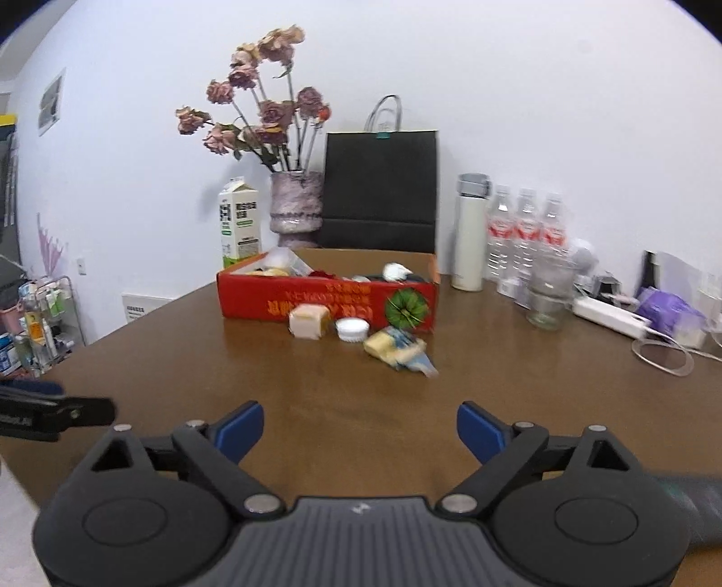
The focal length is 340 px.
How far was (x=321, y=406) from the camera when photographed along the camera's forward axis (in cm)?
30.0

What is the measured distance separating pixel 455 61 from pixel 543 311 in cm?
61.5

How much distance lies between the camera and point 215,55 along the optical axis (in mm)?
708

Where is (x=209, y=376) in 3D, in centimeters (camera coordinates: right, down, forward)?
(-16.9, 5.6, 34.2)

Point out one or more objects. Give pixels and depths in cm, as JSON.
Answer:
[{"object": "small white round lid", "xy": [352, 329], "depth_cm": 42.7}, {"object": "white flask", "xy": [469, 230], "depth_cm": 60.6}, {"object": "black paper bag", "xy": [381, 189], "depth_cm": 66.3}, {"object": "red box", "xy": [327, 300], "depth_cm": 45.4}, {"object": "milk carton", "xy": [239, 221], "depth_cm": 67.5}, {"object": "pale cube-shaped packet", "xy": [308, 321], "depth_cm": 42.6}]

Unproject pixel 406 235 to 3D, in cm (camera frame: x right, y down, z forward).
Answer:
(9.1, -18.7, 68.0)

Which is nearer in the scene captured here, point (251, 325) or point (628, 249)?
point (251, 325)

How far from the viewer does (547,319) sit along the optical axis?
18.41 inches

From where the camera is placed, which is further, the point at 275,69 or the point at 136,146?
the point at 136,146

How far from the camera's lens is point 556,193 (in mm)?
646

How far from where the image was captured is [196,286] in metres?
1.026

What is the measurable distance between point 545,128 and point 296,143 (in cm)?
57.9

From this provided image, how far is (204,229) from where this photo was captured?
0.942 metres

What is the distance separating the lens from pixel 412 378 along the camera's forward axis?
347mm

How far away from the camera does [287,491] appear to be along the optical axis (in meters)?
0.207

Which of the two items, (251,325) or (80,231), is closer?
(251,325)

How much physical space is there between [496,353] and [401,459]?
22.0 cm

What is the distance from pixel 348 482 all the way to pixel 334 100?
32.56 inches
